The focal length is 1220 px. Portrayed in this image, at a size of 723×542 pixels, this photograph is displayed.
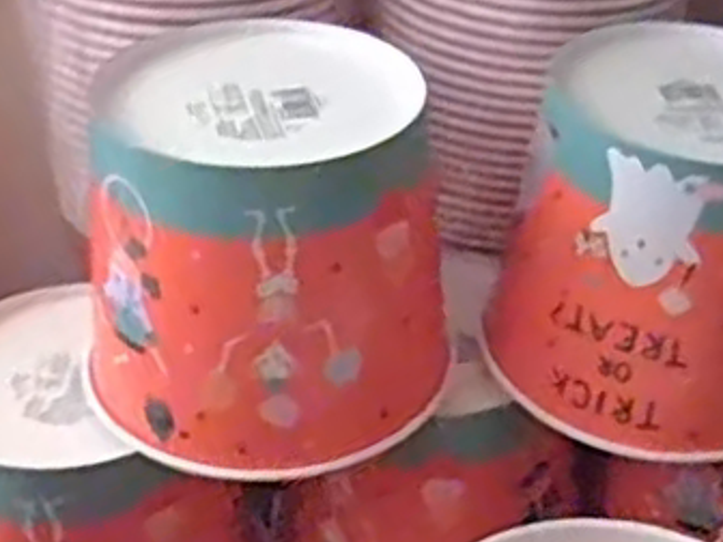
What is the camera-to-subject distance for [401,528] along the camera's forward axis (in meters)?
0.575

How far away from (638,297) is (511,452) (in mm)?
122

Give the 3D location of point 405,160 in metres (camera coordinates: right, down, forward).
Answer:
(0.017, -0.043, 0.477)

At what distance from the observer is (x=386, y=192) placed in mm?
473

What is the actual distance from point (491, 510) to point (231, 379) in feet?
0.497

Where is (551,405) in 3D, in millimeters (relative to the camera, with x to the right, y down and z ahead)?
(83, 59, 530)

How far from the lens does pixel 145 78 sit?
0.524 m

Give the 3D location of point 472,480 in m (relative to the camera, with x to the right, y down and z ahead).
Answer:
(0.051, 0.097, 0.561)

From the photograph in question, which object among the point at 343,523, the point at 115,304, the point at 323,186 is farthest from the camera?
the point at 343,523

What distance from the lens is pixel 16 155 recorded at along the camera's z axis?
0.796m

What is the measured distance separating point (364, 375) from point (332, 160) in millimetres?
98

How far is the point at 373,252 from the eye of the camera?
47.9 centimetres

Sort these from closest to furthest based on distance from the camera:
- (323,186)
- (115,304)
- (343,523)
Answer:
(323,186), (115,304), (343,523)

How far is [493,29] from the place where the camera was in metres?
0.575

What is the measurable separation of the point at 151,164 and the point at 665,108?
0.697 ft

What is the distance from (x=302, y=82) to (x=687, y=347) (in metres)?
0.193

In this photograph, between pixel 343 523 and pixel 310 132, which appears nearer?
pixel 310 132

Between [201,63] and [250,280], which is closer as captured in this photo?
[250,280]

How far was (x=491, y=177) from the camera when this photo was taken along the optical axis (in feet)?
2.028

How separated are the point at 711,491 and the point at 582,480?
0.064m

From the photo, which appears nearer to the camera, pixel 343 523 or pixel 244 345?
pixel 244 345

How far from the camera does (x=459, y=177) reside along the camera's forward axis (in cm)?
62.9

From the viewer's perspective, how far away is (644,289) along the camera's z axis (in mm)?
483
